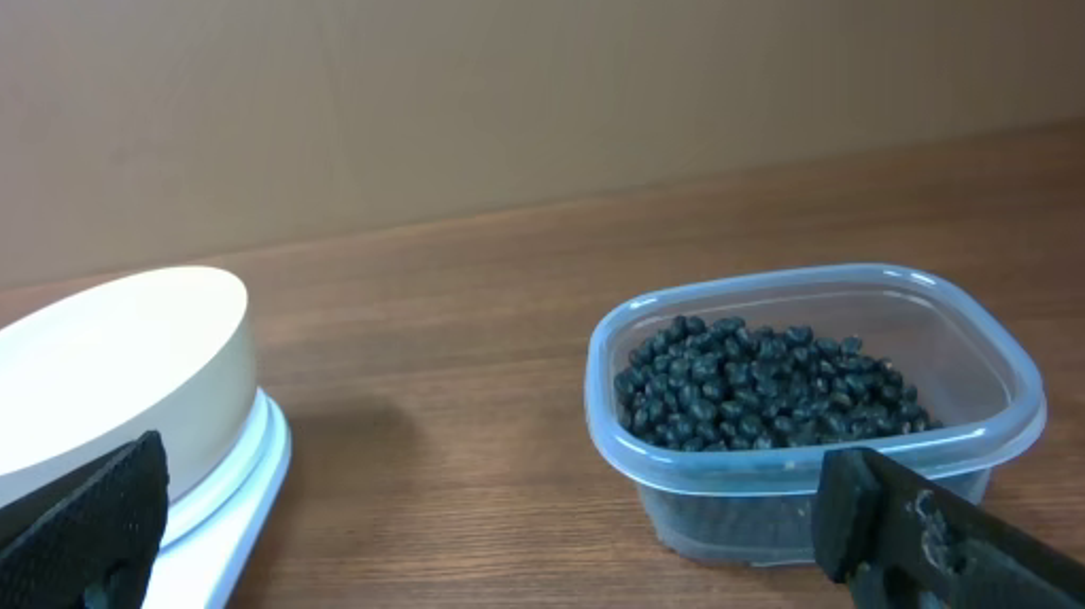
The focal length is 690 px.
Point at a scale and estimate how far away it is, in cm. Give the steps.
Pixel: (219, 512)
Endpoints: (189, 491), (262, 526)
Size in the image = sqrt((262 - 189)**2 + (526 - 491)**2) = 81 px
True size ~ 3.8 cm
Depth = focal length * true size / size in the image = 690 * 3.8 / 81 = 32.4 cm
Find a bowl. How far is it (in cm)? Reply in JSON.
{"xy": [124, 363], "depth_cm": 40.4}
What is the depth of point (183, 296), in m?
0.40
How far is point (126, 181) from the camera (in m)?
0.67
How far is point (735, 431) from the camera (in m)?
0.26
